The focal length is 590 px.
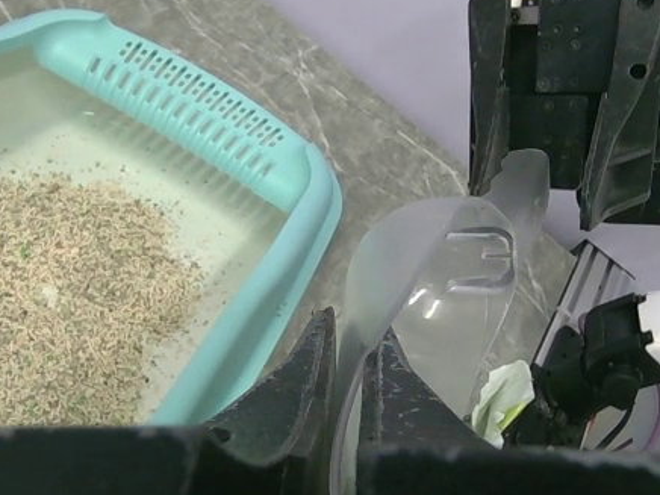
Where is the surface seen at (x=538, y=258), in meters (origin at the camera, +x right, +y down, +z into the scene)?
(0.282, 0.015, 0.781)

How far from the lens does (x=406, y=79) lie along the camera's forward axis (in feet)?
2.845

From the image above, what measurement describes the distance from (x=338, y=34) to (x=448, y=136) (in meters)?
0.225

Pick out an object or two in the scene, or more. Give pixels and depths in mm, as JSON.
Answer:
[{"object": "box", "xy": [303, 180], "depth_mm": 527}, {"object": "litter", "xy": [37, 271], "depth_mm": 502}]

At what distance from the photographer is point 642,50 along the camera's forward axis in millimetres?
250

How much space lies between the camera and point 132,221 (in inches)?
22.22

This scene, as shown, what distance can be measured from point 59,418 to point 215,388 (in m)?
0.155

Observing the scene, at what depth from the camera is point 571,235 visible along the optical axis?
0.847 metres

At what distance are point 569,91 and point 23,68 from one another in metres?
0.448

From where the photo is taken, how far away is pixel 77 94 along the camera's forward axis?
57.6 cm

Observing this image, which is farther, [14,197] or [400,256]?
[14,197]

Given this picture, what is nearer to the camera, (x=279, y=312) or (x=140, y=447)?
(x=140, y=447)

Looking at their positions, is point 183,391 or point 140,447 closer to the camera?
point 140,447

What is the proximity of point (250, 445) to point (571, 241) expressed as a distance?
861 millimetres

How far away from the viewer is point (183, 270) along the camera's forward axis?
1.822 feet

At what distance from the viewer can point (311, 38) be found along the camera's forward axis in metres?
0.920

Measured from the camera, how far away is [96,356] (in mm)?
476

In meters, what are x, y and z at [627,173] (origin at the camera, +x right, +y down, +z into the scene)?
(0.141, -0.035, 0.268)
